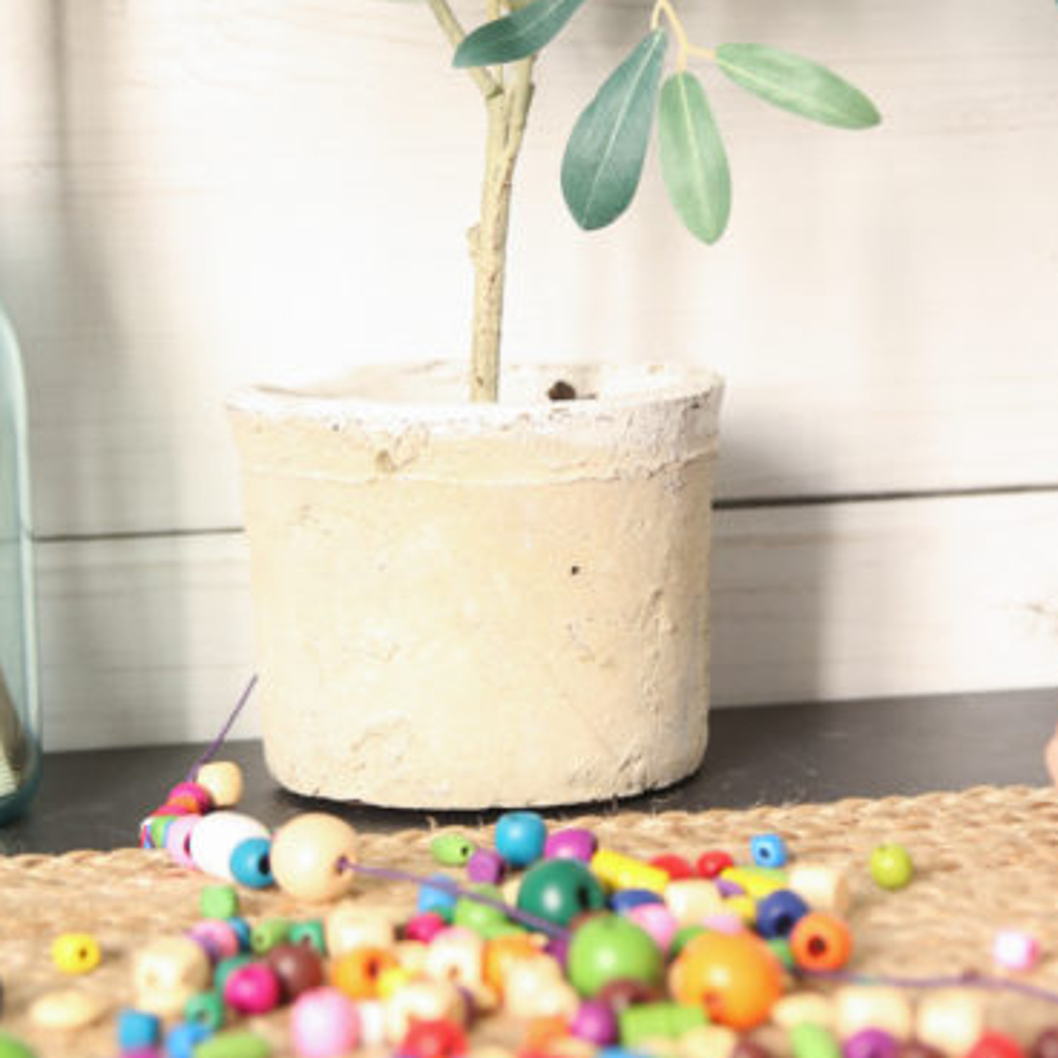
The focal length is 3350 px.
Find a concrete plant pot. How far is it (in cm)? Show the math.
Pixel: (478, 582)
Endpoints: (254, 605), (708, 559)
Span in pixels = sqrt((708 - 254)^2 + (605 - 559)^2) = 456 px
Physical span: about 12.5 cm
Distance = focal length * physical span / span in pixels = 3350 * 12.5 / 456 = 91.8 cm
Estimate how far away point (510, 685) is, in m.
0.911
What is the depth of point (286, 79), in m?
1.061
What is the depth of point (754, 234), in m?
1.082
